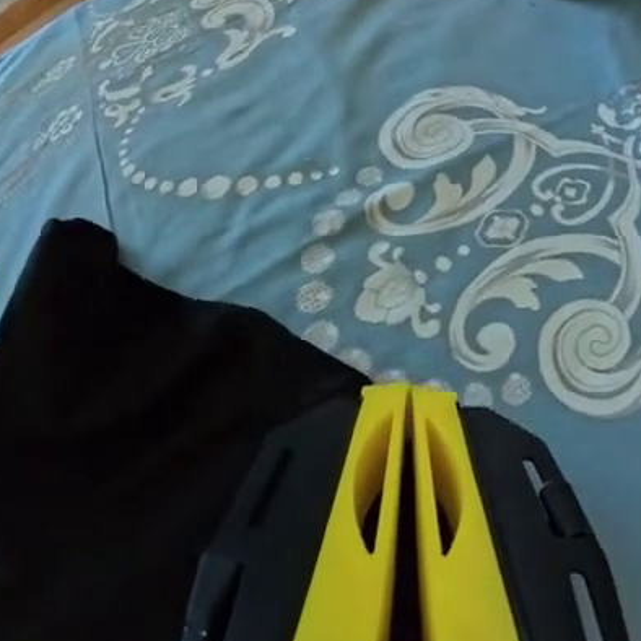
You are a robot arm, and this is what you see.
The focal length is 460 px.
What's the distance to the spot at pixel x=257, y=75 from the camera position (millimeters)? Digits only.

372

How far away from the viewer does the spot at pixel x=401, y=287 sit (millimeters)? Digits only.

263

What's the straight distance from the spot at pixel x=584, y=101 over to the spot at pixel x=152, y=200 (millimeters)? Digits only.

333

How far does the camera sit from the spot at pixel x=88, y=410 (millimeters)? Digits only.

259

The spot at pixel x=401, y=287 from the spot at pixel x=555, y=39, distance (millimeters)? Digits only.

287

